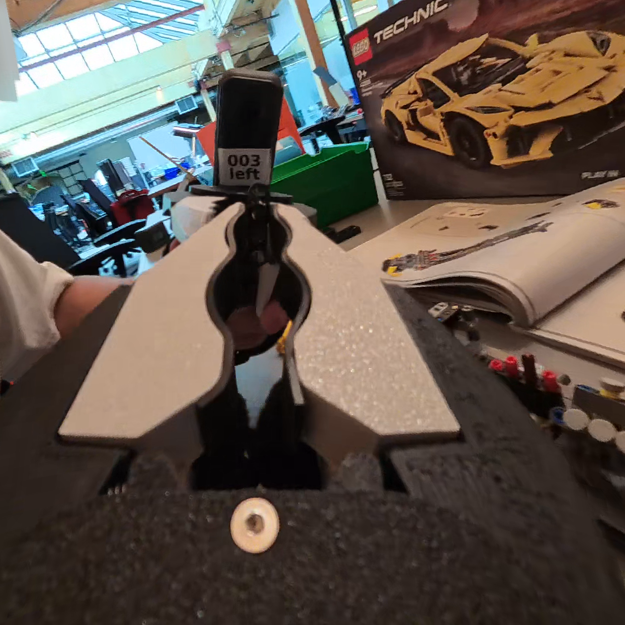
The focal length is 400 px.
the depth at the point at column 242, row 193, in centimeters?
24.9 centimeters
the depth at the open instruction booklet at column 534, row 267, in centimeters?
28.6 centimeters
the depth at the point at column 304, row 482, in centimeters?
23.8 centimeters
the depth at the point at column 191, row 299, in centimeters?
8.9 centimeters
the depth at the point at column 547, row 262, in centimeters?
28.7 centimeters
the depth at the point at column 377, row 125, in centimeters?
58.7 centimeters
